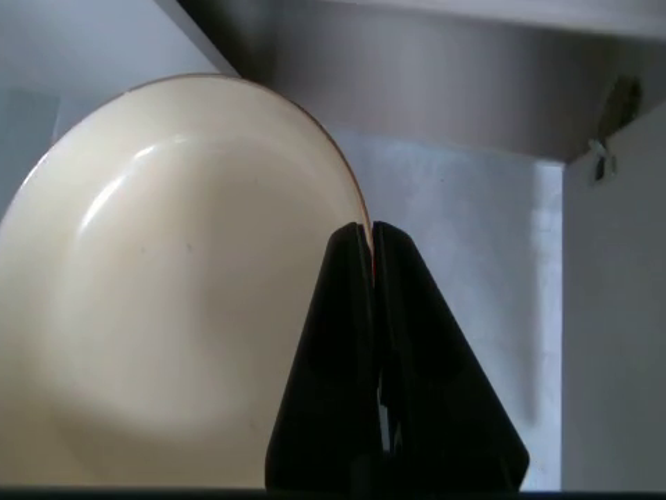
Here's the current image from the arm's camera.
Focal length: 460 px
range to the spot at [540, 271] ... 63.0 cm.
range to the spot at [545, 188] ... 63.2 cm.
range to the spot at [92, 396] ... 15.8 cm.
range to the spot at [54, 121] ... 75.4 cm.
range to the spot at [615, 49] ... 45.2 cm.
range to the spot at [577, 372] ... 44.8 cm.
